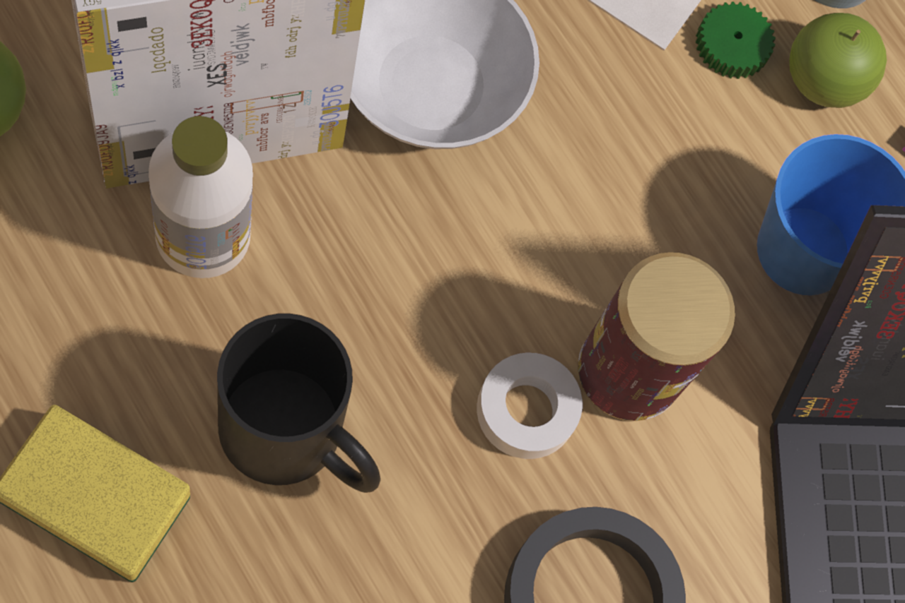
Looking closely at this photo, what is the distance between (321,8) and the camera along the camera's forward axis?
88.7 centimetres

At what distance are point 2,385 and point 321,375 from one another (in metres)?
0.19

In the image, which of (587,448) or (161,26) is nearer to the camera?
(161,26)

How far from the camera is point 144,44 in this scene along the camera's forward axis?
878mm

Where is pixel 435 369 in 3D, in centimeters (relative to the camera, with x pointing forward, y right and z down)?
(102.2, -1.1, 4.2)

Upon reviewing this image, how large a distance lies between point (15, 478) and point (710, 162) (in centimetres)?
48.1

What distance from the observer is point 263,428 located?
99.2 centimetres

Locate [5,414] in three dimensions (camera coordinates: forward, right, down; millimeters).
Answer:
(979, -261, 66)

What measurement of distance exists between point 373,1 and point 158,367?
271 mm

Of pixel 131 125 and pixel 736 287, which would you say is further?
pixel 736 287

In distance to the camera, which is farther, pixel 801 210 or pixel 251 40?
pixel 801 210

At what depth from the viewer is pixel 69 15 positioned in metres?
1.07

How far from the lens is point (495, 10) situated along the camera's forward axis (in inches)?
42.44

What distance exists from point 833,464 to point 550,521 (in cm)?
18.3

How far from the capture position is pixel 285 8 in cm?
87.8

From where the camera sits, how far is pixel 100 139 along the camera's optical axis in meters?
0.97

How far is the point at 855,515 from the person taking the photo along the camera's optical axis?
101.2cm
